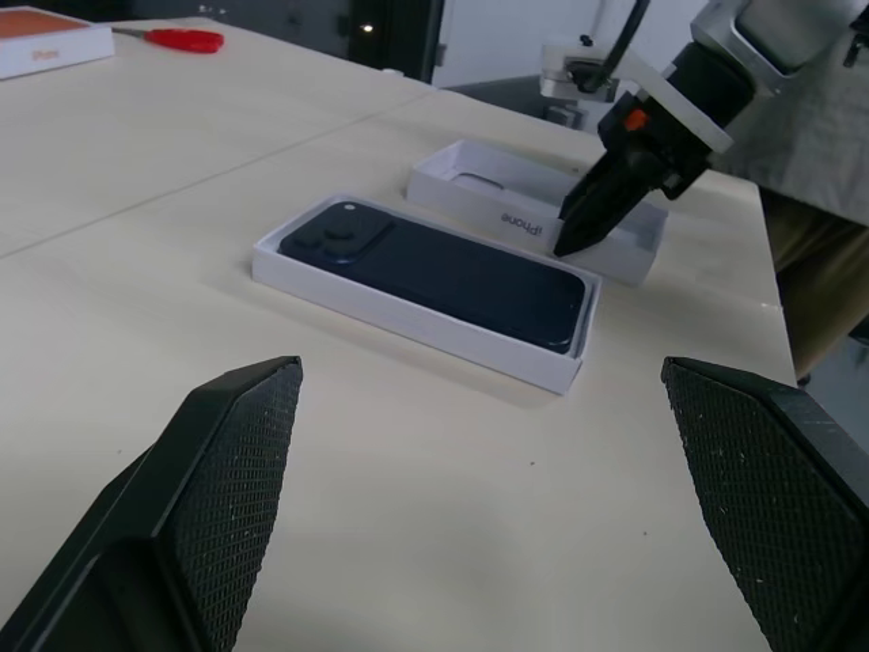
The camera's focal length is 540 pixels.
I'm trying to tell which is farther from the camera, the upturned white lid or the orange-topped box at pixel (46, 38).
Answer:
orange-topped box
How long do you think the shallow white box at pixel (386, 306) is (millimeters)? No need to be exact. Just the number.
Answer:
170
Quick one: depth of the shallow white box at pixel (386, 306) (millimeters)? No need to be exact. Just the number.
Answer:
258
